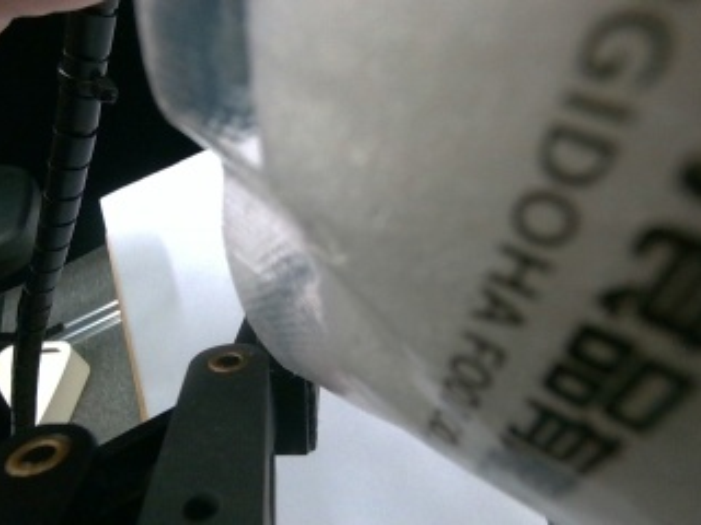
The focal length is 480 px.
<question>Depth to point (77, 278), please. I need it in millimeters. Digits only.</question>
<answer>1352</answer>
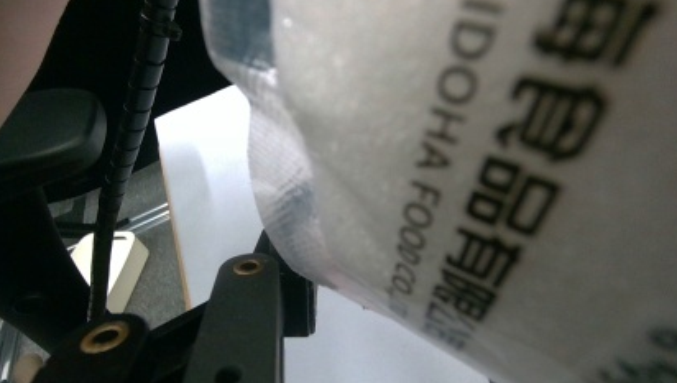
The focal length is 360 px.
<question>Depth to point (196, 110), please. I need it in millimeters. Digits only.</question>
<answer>357</answer>
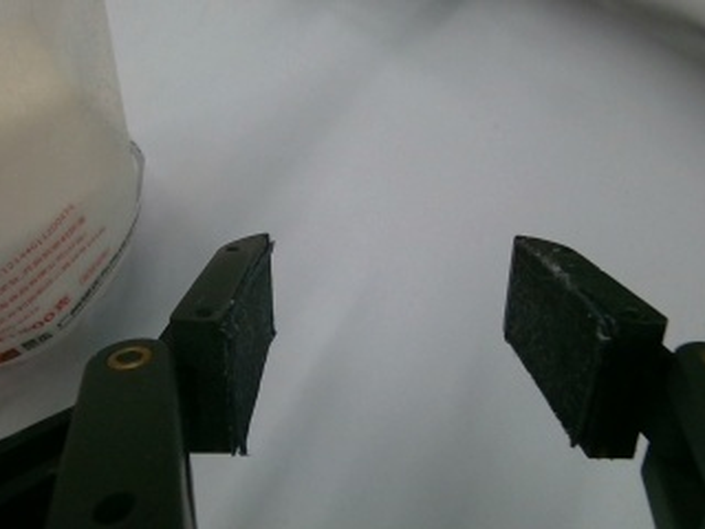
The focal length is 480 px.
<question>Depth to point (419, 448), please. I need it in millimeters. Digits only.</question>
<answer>181</answer>
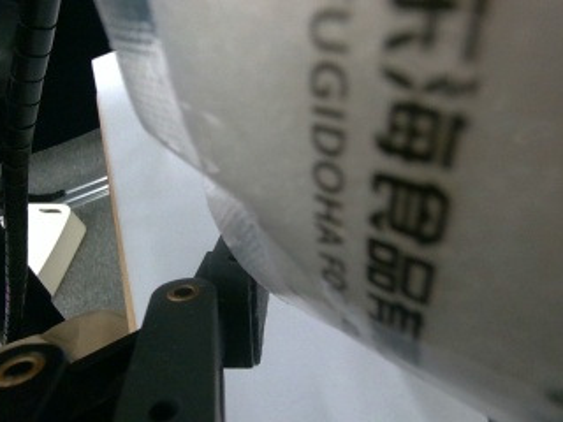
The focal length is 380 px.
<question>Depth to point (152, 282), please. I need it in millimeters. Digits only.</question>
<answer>199</answer>
